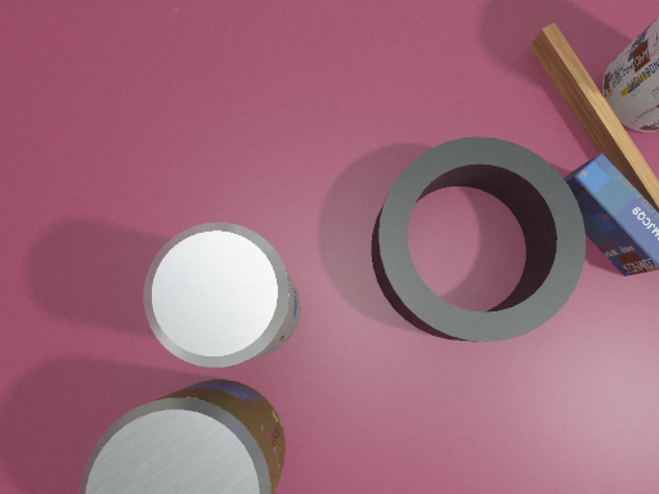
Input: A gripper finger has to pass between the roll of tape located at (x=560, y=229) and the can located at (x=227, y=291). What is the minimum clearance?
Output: 46 mm
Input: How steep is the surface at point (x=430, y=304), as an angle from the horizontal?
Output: 0°
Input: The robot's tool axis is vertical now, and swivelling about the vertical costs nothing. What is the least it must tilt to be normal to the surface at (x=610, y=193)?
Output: 0°
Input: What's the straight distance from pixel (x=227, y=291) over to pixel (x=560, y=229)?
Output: 182 mm
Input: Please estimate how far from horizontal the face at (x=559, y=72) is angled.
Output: 90°
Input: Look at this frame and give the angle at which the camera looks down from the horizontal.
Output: 82°
